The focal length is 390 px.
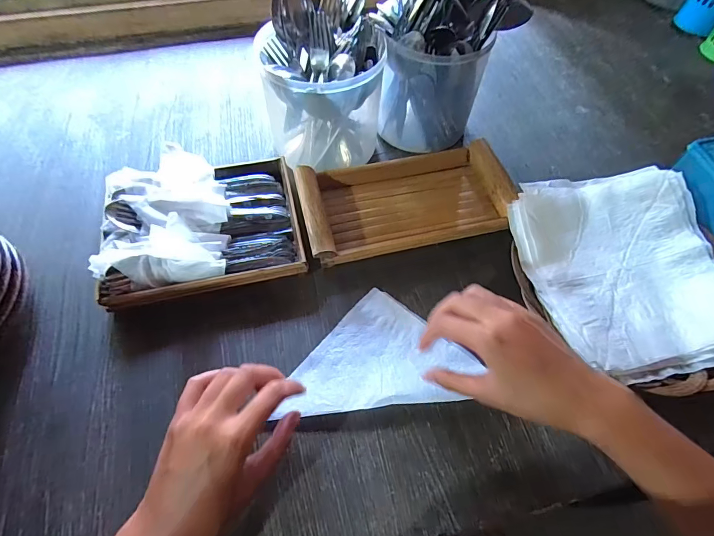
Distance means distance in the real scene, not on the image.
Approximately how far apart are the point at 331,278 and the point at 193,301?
14.4cm

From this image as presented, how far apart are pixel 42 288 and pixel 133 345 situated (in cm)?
13.2

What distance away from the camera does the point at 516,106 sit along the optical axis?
1.938 feet

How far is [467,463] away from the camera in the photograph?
0.34 m

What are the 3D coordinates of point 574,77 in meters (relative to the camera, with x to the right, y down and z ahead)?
(0.350, -0.306, 0.624)

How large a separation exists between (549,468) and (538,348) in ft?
0.44

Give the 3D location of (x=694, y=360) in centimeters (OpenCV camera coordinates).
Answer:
(30.9, 8.5, 35.6)

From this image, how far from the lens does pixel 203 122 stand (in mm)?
561

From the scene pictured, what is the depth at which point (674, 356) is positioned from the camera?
0.36 meters

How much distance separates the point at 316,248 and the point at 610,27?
28.81 inches

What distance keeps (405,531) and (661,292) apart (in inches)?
13.38

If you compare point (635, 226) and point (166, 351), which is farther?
point (635, 226)

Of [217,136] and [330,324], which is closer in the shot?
[330,324]

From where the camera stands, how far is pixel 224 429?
0.27 meters

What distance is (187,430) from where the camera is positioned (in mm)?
272

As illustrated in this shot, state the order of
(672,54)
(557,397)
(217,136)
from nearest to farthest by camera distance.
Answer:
(557,397) → (217,136) → (672,54)

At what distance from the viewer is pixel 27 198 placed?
18.61 inches

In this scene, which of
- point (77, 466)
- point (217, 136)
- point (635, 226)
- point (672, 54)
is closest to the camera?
point (77, 466)

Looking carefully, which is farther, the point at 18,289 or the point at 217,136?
the point at 217,136

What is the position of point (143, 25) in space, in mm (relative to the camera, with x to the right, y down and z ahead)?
(-352, -400, 640)

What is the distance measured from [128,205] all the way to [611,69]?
74.8 centimetres

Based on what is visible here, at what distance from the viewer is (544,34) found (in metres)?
0.70

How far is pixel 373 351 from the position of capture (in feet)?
1.26
